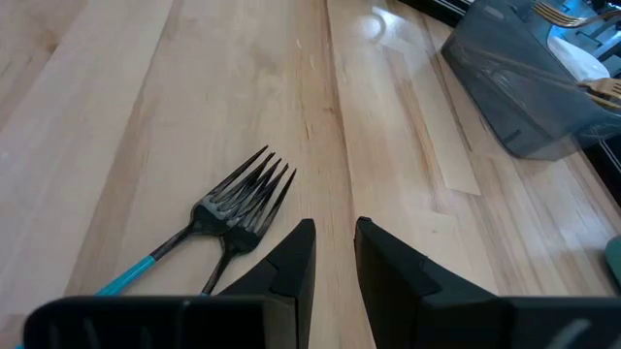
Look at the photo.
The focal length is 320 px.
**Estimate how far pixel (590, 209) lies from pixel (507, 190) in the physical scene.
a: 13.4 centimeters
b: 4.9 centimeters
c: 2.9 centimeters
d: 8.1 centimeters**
a

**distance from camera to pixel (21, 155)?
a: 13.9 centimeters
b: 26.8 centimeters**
a

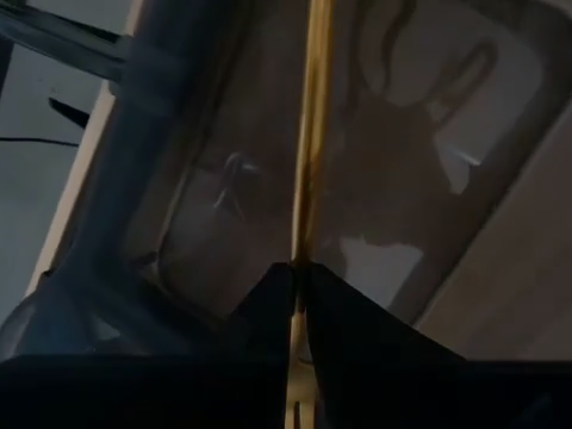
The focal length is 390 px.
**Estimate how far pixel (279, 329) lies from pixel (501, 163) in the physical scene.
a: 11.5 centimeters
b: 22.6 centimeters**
a

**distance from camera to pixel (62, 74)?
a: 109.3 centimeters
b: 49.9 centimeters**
a

